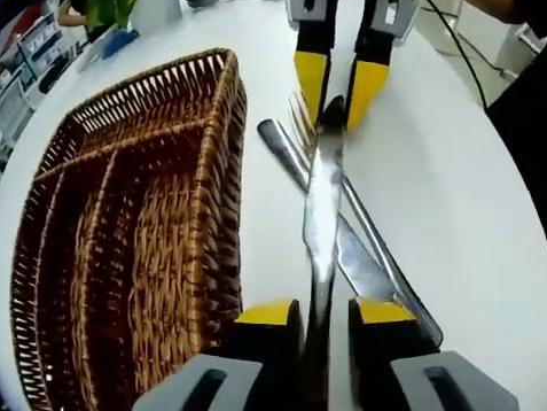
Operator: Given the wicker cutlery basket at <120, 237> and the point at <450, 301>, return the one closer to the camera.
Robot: point at <450, 301>
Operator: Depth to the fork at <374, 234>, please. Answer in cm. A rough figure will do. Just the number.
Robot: 13
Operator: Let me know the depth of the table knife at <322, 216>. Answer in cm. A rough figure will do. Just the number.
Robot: 14
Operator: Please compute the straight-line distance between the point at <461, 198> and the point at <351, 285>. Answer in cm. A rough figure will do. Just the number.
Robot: 10
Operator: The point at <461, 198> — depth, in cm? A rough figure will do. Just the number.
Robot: 13
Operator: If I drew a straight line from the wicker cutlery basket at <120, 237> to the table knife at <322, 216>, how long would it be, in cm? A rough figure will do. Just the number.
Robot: 14
